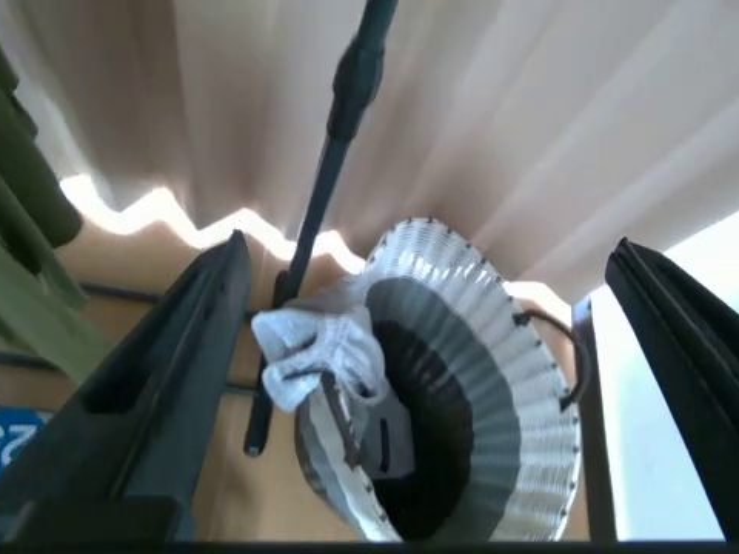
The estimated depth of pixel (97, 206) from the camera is 1028 mm.
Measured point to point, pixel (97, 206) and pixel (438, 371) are 759 mm apart.
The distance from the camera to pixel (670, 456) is 953 mm.
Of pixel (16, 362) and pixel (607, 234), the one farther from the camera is pixel (607, 234).
